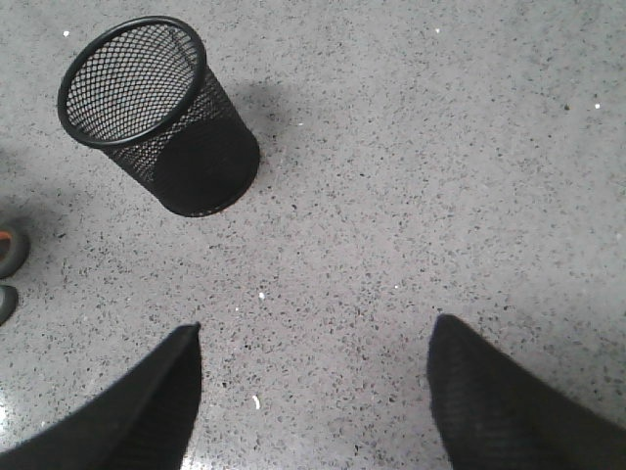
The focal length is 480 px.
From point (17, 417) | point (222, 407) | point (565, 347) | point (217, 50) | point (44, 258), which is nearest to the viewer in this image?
point (565, 347)

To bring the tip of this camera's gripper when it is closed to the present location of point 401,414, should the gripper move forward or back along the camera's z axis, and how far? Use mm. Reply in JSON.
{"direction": "forward", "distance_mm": 135}

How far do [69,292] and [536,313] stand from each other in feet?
0.97

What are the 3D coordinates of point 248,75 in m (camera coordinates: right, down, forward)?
(-0.054, -0.118, 0.381)

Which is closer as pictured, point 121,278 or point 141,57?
point 141,57

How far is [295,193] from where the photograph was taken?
0.32 m

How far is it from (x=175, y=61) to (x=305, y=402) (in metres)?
0.22

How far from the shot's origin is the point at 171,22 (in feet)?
0.89

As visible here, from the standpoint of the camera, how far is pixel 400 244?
29.1 centimetres

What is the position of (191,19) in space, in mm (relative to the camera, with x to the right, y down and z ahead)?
(-111, -181, 426)

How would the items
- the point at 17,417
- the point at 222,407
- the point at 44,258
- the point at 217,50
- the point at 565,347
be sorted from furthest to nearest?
the point at 217,50 → the point at 44,258 → the point at 17,417 → the point at 222,407 → the point at 565,347

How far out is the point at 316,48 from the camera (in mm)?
376

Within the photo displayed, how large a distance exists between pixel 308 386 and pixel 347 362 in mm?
25

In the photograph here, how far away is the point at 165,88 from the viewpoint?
31.7cm

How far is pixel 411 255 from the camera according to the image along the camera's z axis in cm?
28.7

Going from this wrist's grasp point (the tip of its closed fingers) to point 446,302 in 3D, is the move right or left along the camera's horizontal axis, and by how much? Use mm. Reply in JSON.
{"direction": "right", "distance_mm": 72}

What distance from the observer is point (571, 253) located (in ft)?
0.87

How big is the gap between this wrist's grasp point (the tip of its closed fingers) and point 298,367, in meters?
0.17

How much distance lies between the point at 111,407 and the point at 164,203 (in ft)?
0.84

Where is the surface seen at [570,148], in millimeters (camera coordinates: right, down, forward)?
(153, -46, 292)

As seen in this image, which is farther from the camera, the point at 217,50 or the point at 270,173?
the point at 217,50

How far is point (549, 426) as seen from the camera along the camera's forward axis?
0.07 m

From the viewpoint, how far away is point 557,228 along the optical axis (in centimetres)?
27.3

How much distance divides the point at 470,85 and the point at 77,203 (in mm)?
298

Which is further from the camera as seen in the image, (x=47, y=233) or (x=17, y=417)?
(x=47, y=233)

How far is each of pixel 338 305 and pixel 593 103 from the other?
0.20 metres

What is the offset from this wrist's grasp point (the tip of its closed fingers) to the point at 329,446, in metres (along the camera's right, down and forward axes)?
(0.006, 0.085, 0.136)
